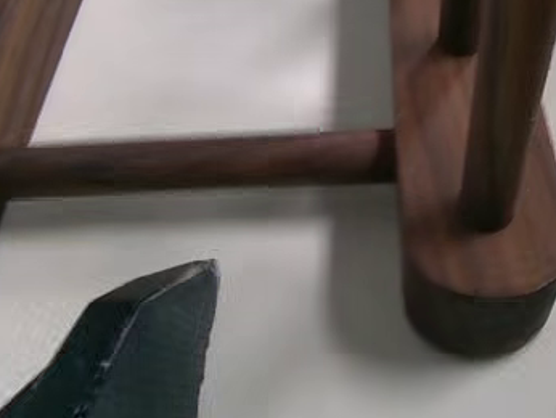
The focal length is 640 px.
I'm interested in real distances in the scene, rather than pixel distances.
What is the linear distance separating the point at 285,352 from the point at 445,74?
0.05 meters

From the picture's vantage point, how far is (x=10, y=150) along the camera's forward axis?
11.8cm

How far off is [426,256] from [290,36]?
0.08 metres

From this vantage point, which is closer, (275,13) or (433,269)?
(433,269)

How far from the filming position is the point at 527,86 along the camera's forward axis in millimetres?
70

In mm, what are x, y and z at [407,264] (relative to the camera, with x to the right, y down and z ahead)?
(18, 8, 88)

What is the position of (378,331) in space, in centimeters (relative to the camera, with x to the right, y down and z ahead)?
(1.6, 1.9, 9.8)

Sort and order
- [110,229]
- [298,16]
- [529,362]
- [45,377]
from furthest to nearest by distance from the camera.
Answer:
[298,16]
[110,229]
[529,362]
[45,377]

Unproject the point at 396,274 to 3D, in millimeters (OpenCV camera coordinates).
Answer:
(19, 11, 104)

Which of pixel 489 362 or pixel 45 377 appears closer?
pixel 45 377

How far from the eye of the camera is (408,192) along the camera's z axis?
0.300 ft

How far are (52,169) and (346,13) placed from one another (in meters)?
0.07

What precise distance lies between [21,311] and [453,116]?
0.253 feet

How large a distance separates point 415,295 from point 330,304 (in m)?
0.02

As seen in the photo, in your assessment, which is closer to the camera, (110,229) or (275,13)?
(110,229)

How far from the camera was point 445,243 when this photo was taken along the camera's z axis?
0.280ft

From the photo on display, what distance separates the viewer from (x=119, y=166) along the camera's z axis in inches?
4.38

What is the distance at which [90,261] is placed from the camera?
4.51 inches

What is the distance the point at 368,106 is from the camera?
0.13 metres

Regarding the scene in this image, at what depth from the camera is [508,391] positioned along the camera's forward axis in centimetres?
9.0

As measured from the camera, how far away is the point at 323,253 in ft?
0.35

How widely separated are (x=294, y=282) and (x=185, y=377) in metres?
0.02

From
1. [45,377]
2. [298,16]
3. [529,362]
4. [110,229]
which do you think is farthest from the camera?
[298,16]
